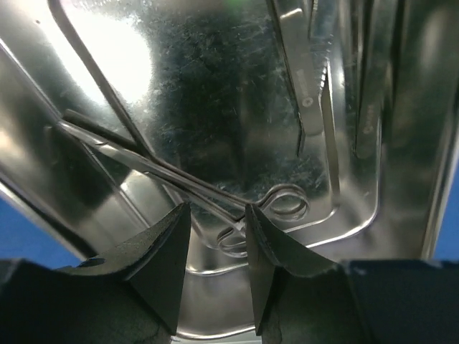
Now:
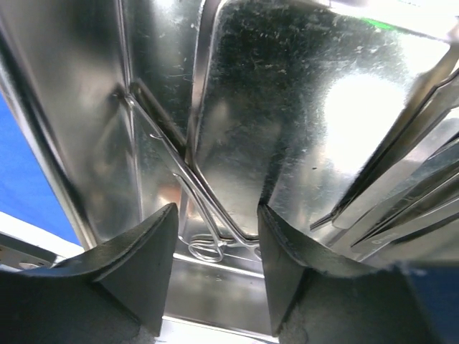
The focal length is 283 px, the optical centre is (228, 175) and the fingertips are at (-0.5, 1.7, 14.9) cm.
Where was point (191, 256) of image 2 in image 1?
[234, 261]
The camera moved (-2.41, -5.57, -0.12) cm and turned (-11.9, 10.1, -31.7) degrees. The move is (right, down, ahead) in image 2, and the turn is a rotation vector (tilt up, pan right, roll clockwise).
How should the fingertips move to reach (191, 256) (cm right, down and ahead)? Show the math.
In image 1: (234, 261)
Lens distortion: small
With the camera's turn undone = (234, 261) rotated by (11.9, -10.1, 31.7) degrees = (157, 181)
Parallax in y = 181 - 256 = -75 px
Pixels from centre = 181 - 175 = 6 px
Depth = (focal length · move down - pixels from centre · move ahead) / parallax = (283 · (-5.57) - 6 · (-0.12)) / (-75) = (-1576.31 - (-0.72)) / (-75) = -1575.59 / (-75) = 21.0 cm
Right of the camera = (x - centre x) · depth / focal length = (191 - 228) · 21.0 / 283 = -2.7 cm
Down from the camera = (y - centre y) · depth / focal length = (256 - 175) · 21.0 / 283 = 6.0 cm
Offset = (right, down, depth) - fingertips = (-2.7, 6.0, 21.0) - (-0.5, 1.7, 14.9) = (-2.2, 4.3, 6.1) cm
Between the fingers? no
